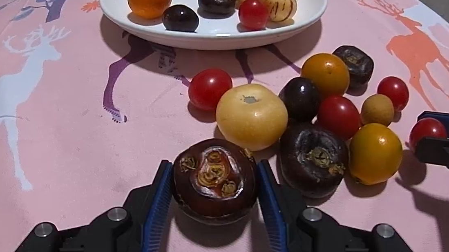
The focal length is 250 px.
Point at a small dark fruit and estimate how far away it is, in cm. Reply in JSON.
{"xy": [213, 189], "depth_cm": 10.3}
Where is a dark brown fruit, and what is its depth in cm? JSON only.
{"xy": [359, 64], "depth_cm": 18.6}
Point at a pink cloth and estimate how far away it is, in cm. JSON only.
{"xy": [89, 110], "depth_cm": 17.7}
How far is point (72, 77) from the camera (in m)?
0.20
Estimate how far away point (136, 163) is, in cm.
15.0
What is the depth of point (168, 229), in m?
0.12
